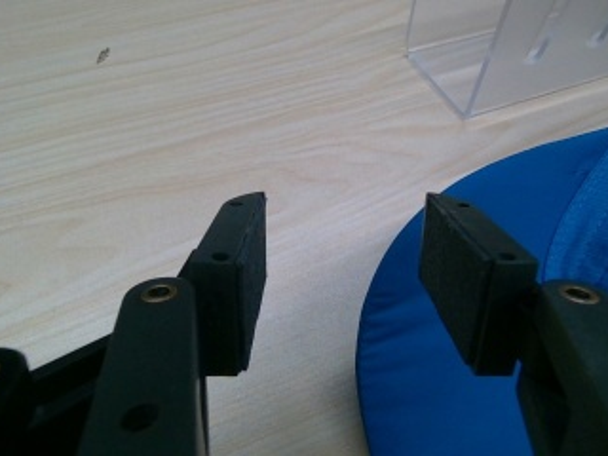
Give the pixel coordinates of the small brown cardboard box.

I can't answer that: there isn't a small brown cardboard box in the photo.

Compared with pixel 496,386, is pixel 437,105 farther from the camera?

Yes.

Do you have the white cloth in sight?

No.

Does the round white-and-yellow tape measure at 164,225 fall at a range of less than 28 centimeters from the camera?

I'd need a view that shows the round white-and-yellow tape measure, and this one doesn't.

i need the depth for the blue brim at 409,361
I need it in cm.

Approximately 13.0 centimeters.

